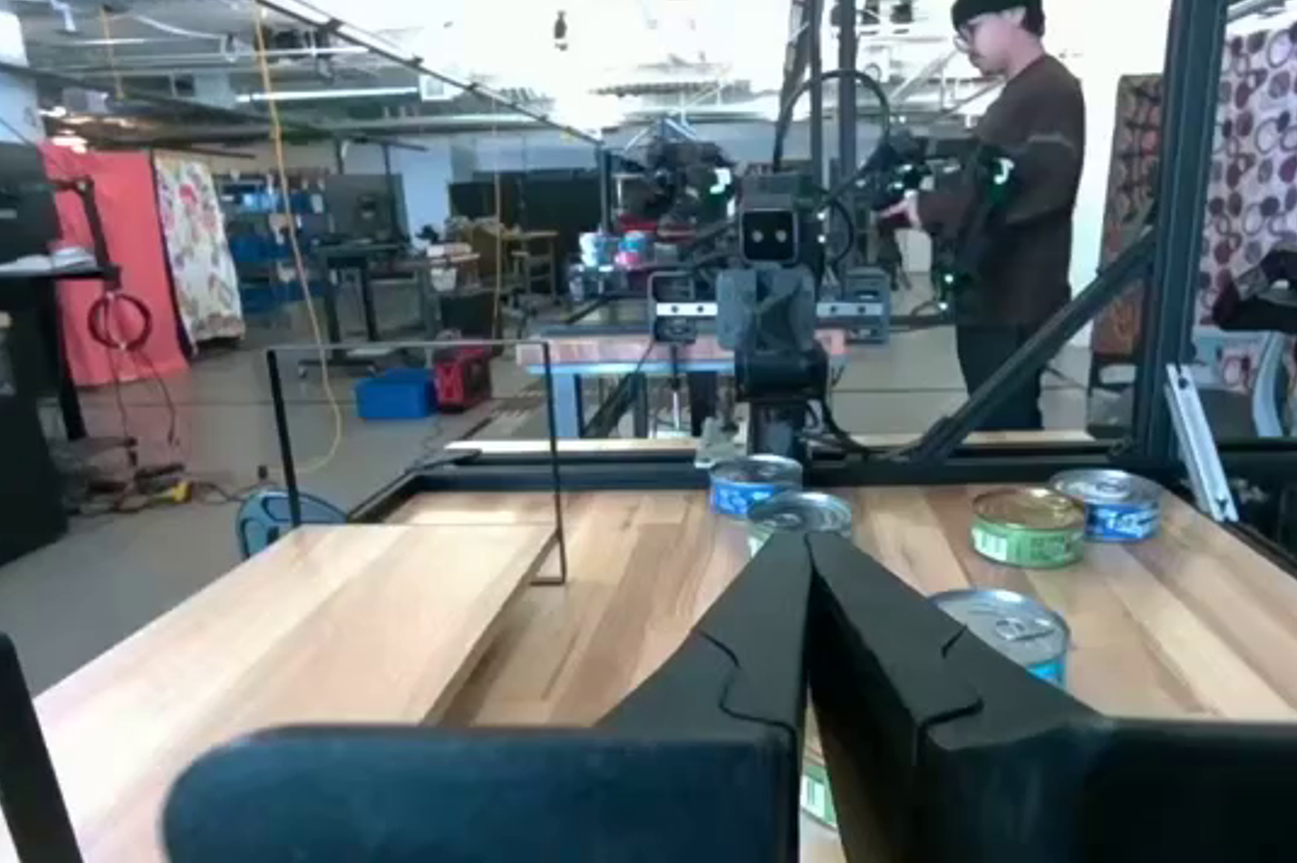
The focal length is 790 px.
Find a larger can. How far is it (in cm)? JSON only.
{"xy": [796, 512], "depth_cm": 61.6}
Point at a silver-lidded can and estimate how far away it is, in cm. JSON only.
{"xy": [1007, 619], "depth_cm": 44.4}
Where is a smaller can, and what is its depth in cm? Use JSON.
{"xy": [1118, 498], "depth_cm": 62.3}
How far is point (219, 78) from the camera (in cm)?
433.9
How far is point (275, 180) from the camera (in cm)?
450.8
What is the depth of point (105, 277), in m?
3.662
